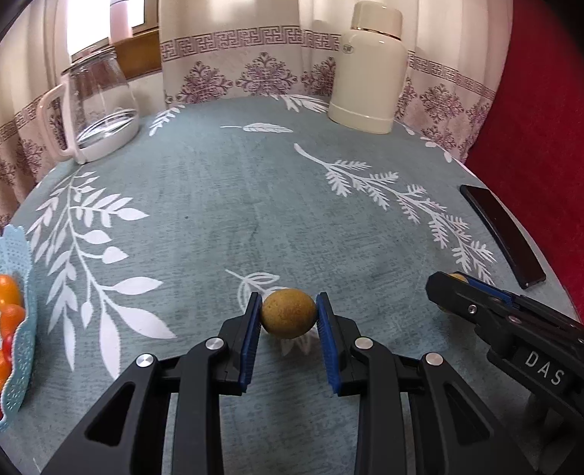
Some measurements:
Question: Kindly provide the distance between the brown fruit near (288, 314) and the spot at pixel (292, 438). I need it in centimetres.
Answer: 6.7 centimeters

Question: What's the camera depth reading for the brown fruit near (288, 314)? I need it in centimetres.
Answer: 10.4 centimeters

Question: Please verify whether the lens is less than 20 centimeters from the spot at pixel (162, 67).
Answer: nope

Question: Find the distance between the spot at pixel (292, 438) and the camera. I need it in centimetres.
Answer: 8.4 centimeters

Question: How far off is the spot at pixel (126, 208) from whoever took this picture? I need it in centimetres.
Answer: 19.2 centimeters

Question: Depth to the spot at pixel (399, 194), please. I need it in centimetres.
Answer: 23.1 centimeters

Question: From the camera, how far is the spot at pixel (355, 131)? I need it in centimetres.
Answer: 34.4 centimeters

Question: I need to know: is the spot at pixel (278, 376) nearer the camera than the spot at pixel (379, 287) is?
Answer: yep

